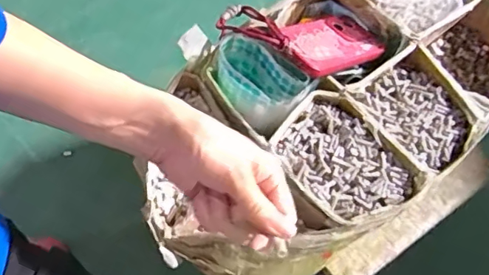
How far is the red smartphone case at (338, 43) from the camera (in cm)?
64.6
